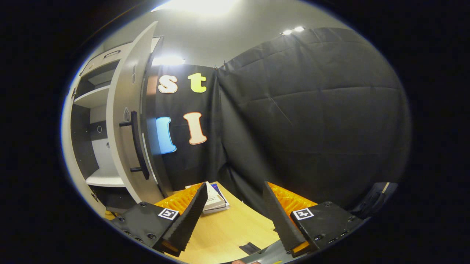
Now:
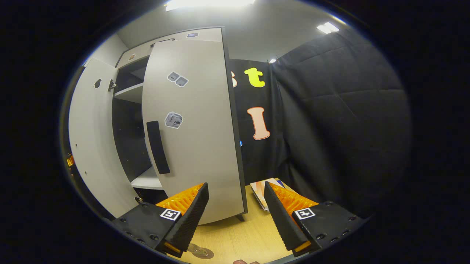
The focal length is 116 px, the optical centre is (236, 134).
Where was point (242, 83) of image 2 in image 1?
[183, 89]
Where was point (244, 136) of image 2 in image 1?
[179, 141]
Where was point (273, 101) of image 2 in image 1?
[212, 105]
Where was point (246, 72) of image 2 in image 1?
[189, 77]
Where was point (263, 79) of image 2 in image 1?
[205, 84]
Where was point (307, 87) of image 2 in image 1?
[244, 91]
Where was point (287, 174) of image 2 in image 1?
[229, 178]
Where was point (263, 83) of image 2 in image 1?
[204, 88]
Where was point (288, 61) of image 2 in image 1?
[232, 66]
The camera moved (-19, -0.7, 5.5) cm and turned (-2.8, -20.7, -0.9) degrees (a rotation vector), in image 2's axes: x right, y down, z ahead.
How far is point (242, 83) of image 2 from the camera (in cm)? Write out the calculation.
Match in image 1: (183, 89)
Lens distortion: too large to triangulate
Depth ≈ 96.8 cm
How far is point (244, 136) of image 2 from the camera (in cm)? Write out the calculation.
Match in image 1: (179, 141)
Lens distortion: too large to triangulate
Depth ≈ 93.3 cm
